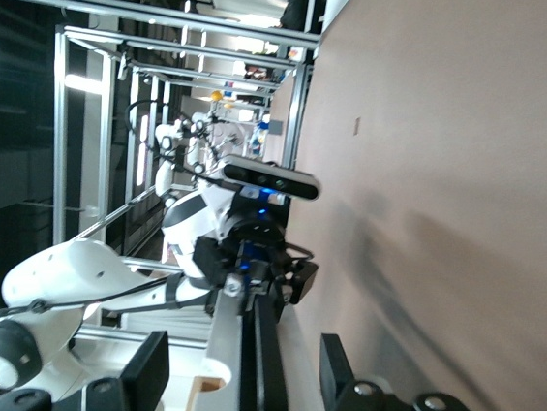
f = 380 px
<question>Check whether point (447, 72) lies at a greater depth than the bar seen at (268, 367). Return a boolean. (Use N/A if it's out of view.)</question>
<answer>True</answer>
